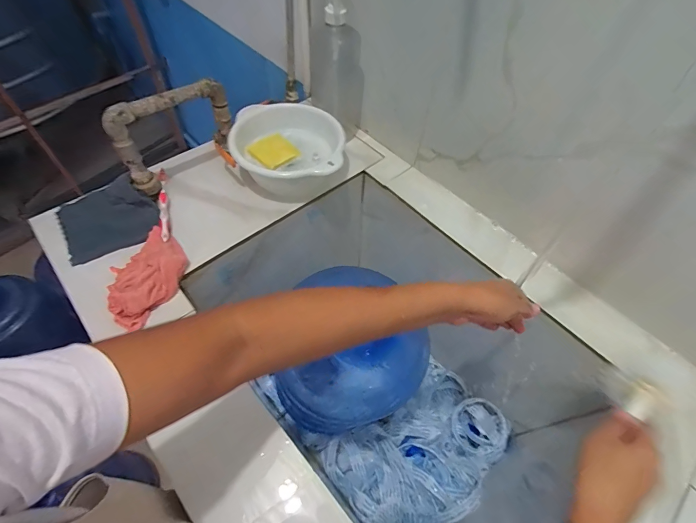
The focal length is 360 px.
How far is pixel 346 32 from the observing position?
621mm

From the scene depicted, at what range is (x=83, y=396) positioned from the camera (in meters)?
0.192

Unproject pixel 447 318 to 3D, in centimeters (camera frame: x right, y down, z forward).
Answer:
(10.2, 5.9, 36.9)

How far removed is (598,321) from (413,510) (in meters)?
0.488

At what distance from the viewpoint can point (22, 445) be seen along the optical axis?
16.9 centimetres

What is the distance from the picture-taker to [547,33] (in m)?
0.456

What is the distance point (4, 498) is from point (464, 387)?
32.06 inches

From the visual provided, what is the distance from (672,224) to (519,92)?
26.1 centimetres

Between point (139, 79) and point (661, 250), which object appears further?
point (139, 79)

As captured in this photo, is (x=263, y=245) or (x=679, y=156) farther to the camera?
(x=263, y=245)

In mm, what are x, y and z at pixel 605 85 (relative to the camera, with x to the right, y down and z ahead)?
(306, -209, 424)

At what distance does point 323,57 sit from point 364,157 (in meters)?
0.203

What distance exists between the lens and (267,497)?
1.346ft

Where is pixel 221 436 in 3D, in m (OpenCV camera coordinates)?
(-0.157, 0.217, 0.443)

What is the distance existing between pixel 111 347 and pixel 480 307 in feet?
1.040

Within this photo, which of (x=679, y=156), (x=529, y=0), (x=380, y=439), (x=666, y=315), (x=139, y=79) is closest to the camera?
(x=679, y=156)

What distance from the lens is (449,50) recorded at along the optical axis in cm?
57.2

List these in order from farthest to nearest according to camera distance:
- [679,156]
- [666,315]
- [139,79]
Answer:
[139,79], [666,315], [679,156]

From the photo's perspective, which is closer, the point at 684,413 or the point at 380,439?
the point at 684,413

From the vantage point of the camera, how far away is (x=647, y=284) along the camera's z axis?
0.513m

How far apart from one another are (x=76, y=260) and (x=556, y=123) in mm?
741

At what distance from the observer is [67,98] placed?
56.02 inches

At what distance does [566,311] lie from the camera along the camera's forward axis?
0.563 m
